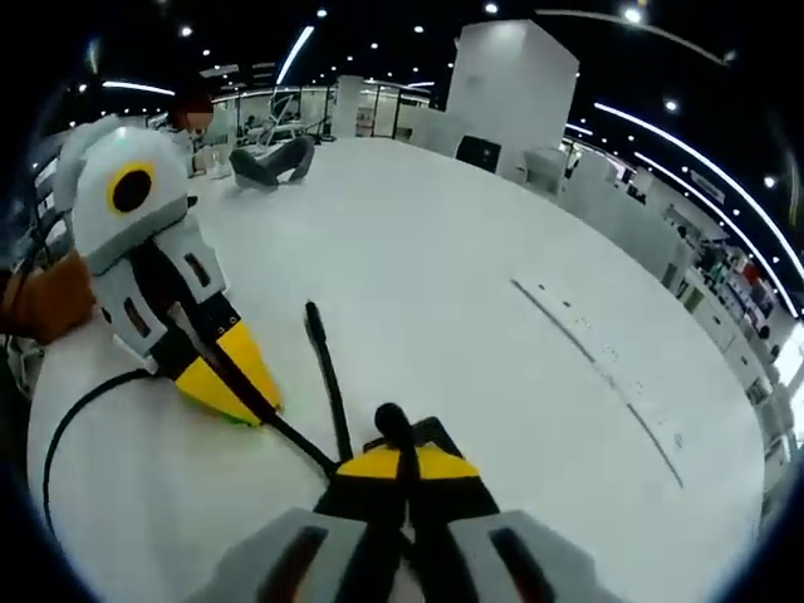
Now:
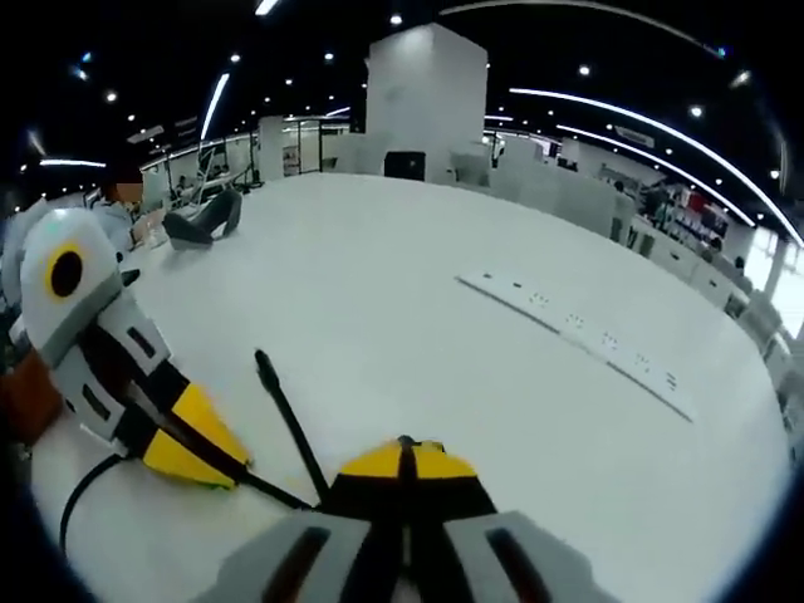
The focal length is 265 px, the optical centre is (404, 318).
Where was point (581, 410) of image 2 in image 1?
[591, 438]
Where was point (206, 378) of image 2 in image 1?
[252, 317]
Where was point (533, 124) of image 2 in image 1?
[611, 145]
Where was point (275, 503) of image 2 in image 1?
[296, 449]
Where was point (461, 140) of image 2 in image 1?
[539, 142]
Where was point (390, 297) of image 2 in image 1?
[446, 281]
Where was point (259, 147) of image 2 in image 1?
[335, 102]
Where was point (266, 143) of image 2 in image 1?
[343, 100]
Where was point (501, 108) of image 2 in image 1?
[583, 120]
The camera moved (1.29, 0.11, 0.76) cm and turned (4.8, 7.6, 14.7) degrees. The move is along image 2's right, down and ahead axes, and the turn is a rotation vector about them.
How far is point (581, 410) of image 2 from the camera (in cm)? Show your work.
In image 1: (591, 438)
Lens distortion: too large to triangulate
Depth ≈ 14.4 cm
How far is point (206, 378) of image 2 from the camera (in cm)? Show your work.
In image 1: (252, 317)
Lens distortion: too large to triangulate
Depth ≈ 15.1 cm
